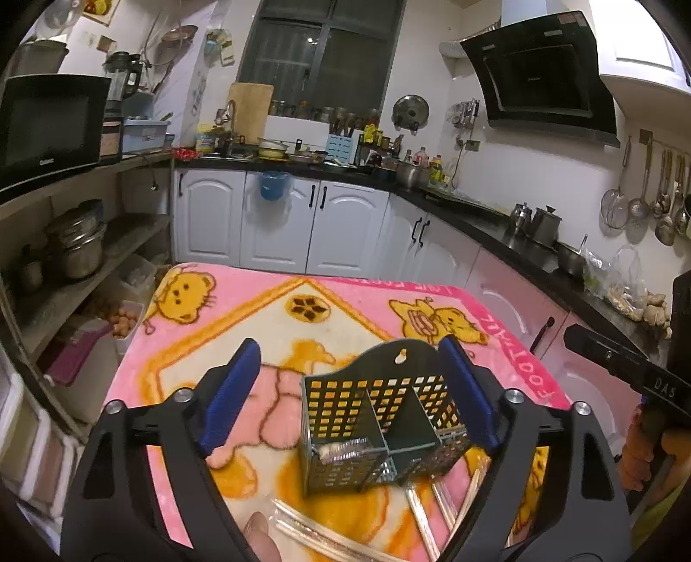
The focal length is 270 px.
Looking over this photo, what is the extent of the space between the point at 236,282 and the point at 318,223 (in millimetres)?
1025

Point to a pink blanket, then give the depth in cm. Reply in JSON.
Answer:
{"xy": [242, 303], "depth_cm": 48.8}

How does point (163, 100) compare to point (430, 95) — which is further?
point (430, 95)

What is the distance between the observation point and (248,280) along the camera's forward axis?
56.1cm

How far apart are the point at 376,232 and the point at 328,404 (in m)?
1.435

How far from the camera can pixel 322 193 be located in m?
1.436

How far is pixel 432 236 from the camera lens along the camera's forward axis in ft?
3.567

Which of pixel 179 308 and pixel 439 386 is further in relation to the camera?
pixel 179 308

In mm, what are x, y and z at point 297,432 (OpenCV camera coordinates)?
(-57, 190, 278)

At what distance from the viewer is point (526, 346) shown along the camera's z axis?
57.5 cm

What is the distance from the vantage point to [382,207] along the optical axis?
1539 mm

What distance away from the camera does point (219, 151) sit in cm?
131.2

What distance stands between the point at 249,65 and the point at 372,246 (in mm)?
1710

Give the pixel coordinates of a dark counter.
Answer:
(497, 216)

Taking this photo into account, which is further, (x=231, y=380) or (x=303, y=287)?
(x=303, y=287)

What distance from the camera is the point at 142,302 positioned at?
2.980 ft

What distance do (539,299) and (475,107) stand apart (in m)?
1.611

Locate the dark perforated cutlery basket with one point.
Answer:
[385, 428]

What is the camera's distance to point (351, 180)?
1.437 meters

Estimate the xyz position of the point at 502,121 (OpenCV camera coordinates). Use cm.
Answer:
(91.4, -89.6, 116.4)
